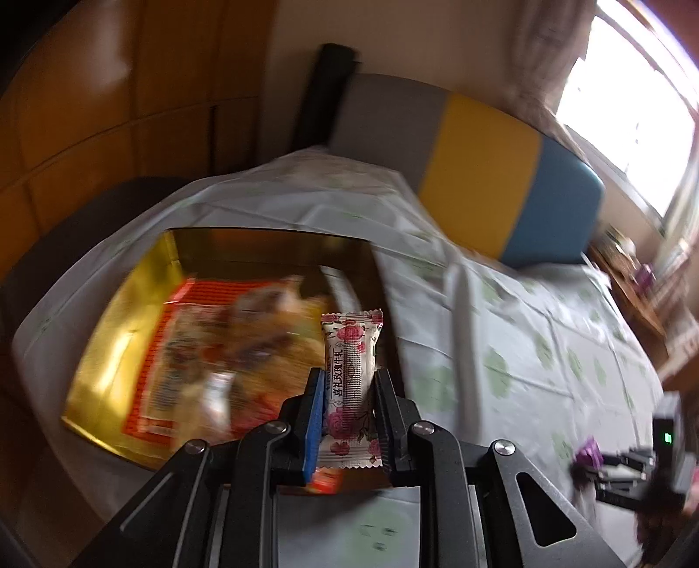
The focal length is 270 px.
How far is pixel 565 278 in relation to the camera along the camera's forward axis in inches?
30.29

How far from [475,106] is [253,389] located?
104.5 cm

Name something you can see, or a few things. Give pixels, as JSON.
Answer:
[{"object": "cluttered sideboard", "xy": [647, 280]}, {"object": "window", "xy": [629, 101]}, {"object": "open gold-lined box", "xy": [114, 345]}]

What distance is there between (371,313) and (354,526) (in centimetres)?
16.3

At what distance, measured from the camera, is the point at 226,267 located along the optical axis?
0.325 meters

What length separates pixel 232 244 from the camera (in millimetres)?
321

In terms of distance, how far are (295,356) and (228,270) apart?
0.181m

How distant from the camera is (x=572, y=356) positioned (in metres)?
0.343

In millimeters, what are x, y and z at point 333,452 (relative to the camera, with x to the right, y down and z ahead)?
(-5, 60, 97)

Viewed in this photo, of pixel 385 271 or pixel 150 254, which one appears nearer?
pixel 150 254

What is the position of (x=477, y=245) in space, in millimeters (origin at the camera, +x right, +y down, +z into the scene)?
(493, -224, 915)

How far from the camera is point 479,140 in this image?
730 mm

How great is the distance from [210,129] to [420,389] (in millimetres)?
1178

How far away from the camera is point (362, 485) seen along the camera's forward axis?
0.162 m

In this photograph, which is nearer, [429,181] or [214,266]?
[214,266]

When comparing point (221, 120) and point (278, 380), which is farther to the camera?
point (221, 120)

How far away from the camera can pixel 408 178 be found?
2.866 ft

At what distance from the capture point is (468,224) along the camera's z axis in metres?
0.887
